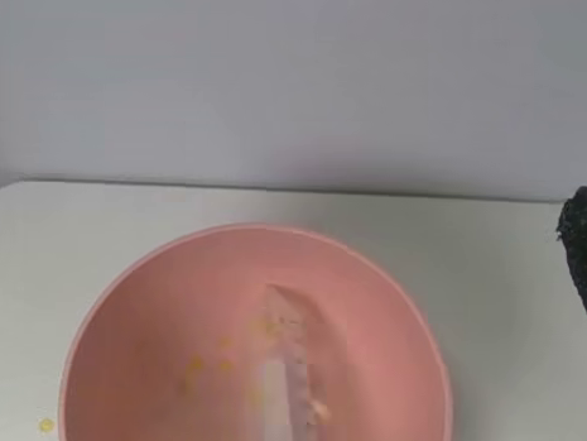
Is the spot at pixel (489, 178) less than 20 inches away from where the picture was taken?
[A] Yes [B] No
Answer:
A
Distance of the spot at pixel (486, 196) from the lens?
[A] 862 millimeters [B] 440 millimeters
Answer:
B
